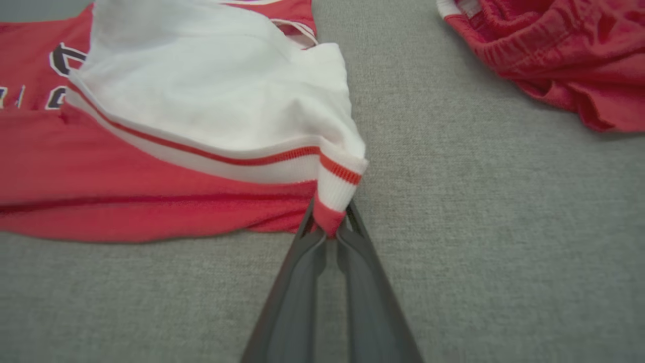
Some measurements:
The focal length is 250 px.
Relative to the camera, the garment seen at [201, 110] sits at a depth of 10.4 cm.
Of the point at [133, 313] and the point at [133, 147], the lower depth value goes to the point at [133, 313].
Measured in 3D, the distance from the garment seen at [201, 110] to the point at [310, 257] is 7.8 cm.
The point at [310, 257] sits 7.1 cm from the camera.
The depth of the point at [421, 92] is 14.4 cm.
